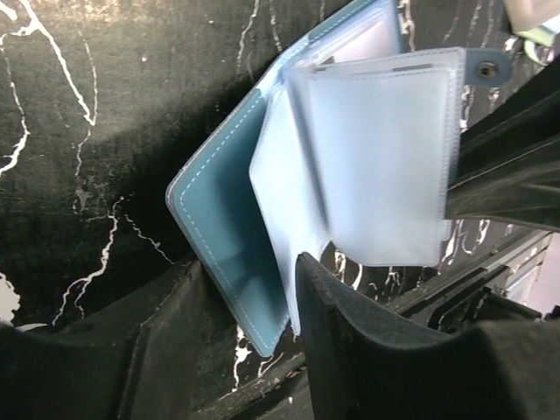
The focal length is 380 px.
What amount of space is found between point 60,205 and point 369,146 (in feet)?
0.368

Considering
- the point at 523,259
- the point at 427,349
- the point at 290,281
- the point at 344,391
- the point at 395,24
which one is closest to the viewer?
the point at 427,349

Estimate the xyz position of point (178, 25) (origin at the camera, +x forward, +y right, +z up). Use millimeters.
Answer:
(122, -34, 61)

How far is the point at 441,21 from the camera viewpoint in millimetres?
232

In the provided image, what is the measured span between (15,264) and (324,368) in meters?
0.095

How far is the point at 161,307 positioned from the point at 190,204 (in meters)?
0.038

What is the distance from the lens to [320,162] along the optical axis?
0.163 metres

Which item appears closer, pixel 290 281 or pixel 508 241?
pixel 290 281

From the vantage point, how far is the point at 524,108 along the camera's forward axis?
5.96 inches

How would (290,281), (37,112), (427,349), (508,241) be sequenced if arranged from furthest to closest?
(508,241) > (290,281) > (37,112) > (427,349)

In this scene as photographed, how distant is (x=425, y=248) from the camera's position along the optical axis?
0.570 ft

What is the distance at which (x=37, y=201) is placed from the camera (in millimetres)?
108

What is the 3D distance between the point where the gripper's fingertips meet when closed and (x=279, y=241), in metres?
0.018

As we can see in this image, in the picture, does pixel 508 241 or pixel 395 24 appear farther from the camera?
pixel 508 241

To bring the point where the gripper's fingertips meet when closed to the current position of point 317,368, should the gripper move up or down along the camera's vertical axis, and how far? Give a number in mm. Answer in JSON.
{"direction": "down", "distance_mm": 22}

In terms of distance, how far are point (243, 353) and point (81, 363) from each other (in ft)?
0.536

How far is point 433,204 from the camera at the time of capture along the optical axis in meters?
0.159

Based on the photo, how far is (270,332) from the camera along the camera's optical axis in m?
0.163

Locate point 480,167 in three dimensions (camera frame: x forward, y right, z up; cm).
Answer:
(16.4, 8.4, 1.8)

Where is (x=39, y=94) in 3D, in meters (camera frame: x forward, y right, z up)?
(0.101, -0.067, 0.032)

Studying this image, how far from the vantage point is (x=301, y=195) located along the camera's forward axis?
0.158 metres

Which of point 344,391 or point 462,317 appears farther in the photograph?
point 462,317

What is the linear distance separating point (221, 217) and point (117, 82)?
54 millimetres

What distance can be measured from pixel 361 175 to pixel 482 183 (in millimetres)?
46

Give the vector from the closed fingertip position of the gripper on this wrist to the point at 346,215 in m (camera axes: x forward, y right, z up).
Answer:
(0.027, 0.042, 0.017)

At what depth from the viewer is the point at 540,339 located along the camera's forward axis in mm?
34

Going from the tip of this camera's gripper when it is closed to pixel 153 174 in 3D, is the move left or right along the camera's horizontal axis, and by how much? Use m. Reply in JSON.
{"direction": "left", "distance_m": 0.033}
